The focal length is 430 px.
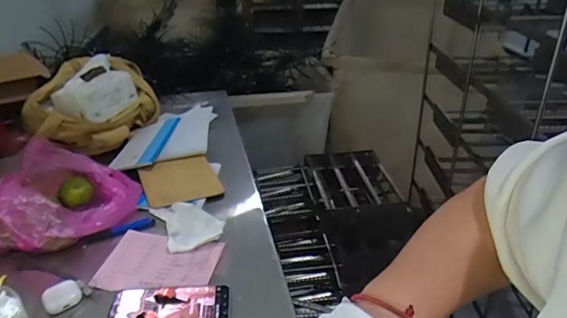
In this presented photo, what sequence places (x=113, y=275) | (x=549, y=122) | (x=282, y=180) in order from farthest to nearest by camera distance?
(x=282, y=180) > (x=549, y=122) > (x=113, y=275)

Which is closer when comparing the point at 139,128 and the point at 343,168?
the point at 139,128

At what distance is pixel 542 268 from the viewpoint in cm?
27.6

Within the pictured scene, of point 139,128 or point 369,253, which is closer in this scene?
point 139,128

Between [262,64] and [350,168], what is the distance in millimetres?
505

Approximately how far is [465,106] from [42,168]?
3.623ft

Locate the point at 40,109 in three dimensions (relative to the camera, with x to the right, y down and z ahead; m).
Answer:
(-0.498, -0.102, 0.887)

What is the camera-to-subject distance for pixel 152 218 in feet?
2.552

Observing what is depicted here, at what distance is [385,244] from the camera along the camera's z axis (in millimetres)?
1319

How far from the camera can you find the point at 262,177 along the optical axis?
55.44 inches

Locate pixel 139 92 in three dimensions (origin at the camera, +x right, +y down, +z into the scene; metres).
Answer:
(-0.338, -0.157, 1.021)

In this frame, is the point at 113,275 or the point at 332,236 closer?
the point at 113,275

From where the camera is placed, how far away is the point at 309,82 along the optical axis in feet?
5.299

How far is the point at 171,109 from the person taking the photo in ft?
4.194

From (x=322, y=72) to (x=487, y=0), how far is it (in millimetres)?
615

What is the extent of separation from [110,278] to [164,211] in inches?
6.64

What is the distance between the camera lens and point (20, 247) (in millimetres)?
681

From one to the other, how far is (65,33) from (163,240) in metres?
0.957

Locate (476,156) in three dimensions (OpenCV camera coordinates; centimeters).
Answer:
(59.1, -0.8, 132.8)

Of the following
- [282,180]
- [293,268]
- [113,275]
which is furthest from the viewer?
[282,180]

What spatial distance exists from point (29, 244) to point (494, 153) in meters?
1.220

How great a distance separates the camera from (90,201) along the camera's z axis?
811 mm

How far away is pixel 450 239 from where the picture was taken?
365mm
